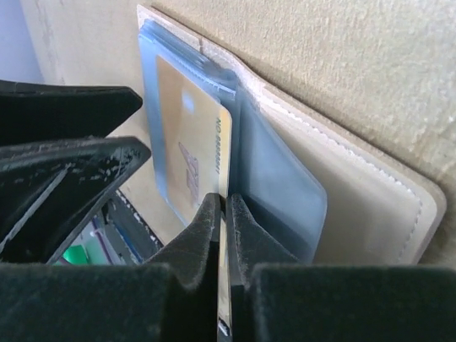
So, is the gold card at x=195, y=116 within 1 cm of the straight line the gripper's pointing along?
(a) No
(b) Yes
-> (a)
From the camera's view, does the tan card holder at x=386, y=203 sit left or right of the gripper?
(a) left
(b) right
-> (b)
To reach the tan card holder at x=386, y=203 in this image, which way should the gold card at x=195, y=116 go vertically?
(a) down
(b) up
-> (a)
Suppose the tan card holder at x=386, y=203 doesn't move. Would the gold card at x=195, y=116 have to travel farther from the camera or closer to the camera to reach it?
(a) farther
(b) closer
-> (b)
